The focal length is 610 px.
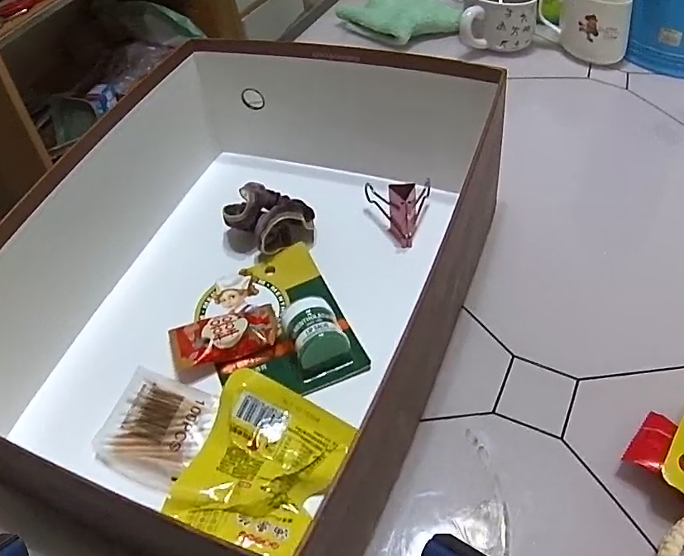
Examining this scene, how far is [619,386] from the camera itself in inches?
14.12

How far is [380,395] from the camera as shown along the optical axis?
230 mm

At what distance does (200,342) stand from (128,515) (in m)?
0.166

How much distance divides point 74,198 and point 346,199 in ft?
0.674

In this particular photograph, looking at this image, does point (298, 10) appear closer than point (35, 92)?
No

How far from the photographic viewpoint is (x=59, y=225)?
1.217ft

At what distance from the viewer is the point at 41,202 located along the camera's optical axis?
352mm

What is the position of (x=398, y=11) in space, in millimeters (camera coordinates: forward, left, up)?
(677, -76, 312)

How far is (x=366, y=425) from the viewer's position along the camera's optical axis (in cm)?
22.0

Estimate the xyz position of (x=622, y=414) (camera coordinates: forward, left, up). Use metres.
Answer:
(0.345, -0.175, -0.074)

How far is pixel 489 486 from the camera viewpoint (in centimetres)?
32.0

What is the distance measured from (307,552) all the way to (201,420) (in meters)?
0.148

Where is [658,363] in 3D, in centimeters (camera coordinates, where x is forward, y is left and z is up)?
(36.9, -21.1, -4.6)

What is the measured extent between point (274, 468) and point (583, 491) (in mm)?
174

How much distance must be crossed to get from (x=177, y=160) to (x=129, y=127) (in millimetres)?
70

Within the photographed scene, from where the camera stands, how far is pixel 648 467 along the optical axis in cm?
30.0

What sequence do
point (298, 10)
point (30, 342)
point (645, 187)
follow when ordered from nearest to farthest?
point (30, 342) < point (645, 187) < point (298, 10)

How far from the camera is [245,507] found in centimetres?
29.4

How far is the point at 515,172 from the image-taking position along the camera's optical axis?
0.502m

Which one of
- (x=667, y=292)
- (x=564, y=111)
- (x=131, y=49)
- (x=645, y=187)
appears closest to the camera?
(x=667, y=292)

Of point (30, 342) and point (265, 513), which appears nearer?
point (265, 513)

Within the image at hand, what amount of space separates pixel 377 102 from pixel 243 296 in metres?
0.174

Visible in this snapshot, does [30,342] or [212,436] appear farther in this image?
[30,342]
